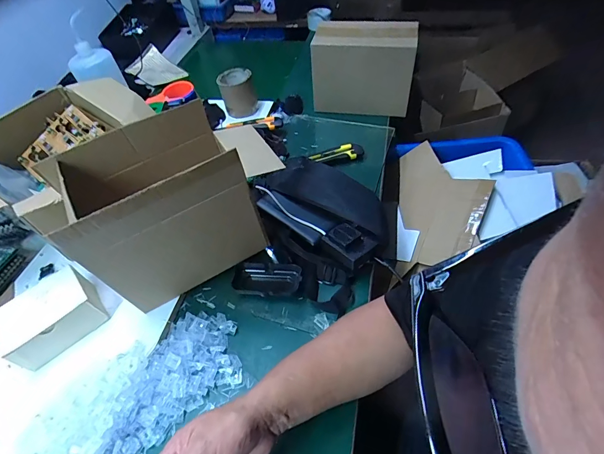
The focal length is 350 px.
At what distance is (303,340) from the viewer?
1.682ft

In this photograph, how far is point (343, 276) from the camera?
55.9 centimetres

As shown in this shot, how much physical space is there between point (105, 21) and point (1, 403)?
1.099m

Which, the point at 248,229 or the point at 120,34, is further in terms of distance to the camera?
the point at 120,34

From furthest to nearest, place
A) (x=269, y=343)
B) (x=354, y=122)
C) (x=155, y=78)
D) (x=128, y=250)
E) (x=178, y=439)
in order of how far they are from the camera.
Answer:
1. (x=155, y=78)
2. (x=354, y=122)
3. (x=269, y=343)
4. (x=128, y=250)
5. (x=178, y=439)

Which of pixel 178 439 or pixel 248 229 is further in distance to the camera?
pixel 248 229

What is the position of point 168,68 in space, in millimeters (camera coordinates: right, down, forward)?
(-433, -514, 1128)

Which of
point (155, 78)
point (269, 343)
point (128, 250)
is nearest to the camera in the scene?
point (128, 250)

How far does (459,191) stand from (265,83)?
0.864 m

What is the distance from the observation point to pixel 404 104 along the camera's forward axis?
41.19 inches

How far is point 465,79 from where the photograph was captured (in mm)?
1273

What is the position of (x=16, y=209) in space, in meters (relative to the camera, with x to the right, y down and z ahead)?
(-0.399, -0.025, 0.486)

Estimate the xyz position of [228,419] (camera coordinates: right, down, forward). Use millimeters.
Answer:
(-72, 188, 341)

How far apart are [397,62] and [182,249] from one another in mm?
658

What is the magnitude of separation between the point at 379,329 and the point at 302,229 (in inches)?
8.97

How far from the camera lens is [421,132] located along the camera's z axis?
1.096 meters

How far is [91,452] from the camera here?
15.90 inches

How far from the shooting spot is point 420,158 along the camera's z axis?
2.673 feet

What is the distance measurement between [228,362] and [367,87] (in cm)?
78.1

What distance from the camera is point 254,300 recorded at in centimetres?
55.1

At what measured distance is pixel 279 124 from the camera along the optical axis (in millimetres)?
818

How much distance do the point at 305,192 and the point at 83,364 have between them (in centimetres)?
42.4

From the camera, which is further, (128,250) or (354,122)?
(354,122)
